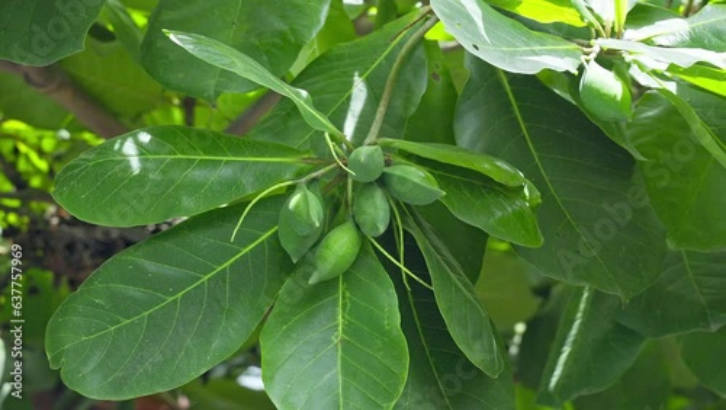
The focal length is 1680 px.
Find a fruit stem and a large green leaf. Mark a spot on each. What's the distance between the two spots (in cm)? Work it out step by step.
Fruit stem: at (395, 76), depth ≈ 126.9 cm
Large green leaf: at (167, 173), depth ≈ 117.3 cm
Offset in the image plane ≈ 17.8 cm
Depth offset = 126.9 − 117.3 = 9.6 cm
Total distance = √(offset in the image plane² + depth offset²) = √(17.8² + 9.6²) = 20.2 cm
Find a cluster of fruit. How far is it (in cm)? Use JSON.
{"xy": [360, 211], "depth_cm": 112.5}
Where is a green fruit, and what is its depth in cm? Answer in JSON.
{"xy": [301, 221], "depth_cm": 110.7}
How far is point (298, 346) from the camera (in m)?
1.14
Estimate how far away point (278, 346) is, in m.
1.14
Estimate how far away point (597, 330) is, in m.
1.52
